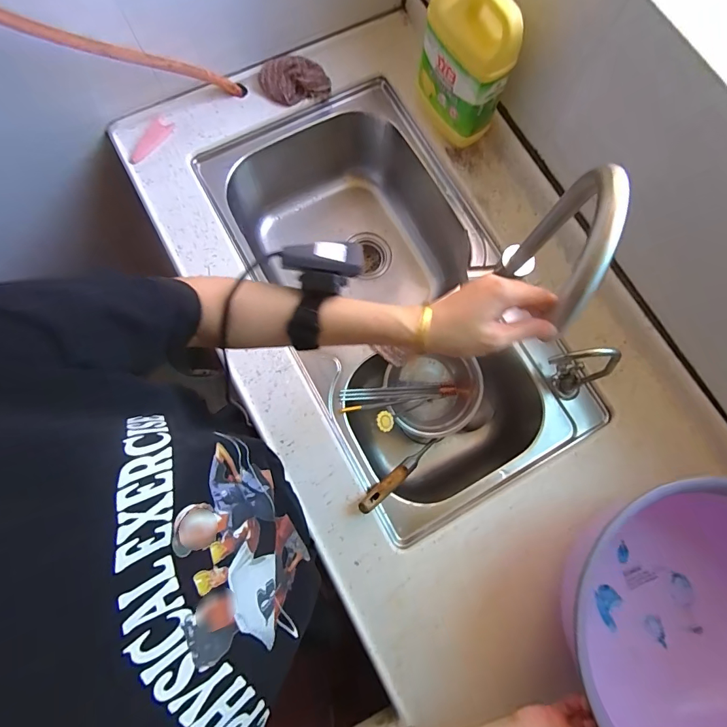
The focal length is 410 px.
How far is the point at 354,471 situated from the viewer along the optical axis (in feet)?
1.972

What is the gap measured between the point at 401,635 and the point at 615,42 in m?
0.811

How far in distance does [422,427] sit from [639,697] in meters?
0.433

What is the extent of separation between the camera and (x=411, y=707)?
1.746 ft

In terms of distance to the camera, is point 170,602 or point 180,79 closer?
point 170,602

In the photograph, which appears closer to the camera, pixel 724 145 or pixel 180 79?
pixel 724 145

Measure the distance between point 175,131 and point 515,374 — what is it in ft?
2.544

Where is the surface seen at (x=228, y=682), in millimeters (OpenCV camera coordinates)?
(-76, 179, 228)

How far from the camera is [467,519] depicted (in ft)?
1.924

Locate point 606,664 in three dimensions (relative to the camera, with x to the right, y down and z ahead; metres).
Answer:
(0.299, 0.370, 0.498)

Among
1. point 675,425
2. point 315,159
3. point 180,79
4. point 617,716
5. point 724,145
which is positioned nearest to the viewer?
point 617,716

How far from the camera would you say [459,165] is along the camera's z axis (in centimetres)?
72.3

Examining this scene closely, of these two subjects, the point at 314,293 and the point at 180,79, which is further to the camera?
the point at 180,79

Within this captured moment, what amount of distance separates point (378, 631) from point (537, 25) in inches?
33.74

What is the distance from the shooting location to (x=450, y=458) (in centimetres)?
77.3

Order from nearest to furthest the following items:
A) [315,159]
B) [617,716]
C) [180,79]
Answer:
[617,716]
[180,79]
[315,159]

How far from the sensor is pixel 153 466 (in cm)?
25.0

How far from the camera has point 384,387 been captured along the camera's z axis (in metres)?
0.679

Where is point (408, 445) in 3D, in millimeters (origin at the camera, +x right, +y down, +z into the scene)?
(90, 162, 800)

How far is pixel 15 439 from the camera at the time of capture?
205 mm

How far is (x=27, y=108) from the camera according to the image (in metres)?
0.577

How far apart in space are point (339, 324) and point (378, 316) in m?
0.034

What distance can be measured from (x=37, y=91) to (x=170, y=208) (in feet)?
0.686
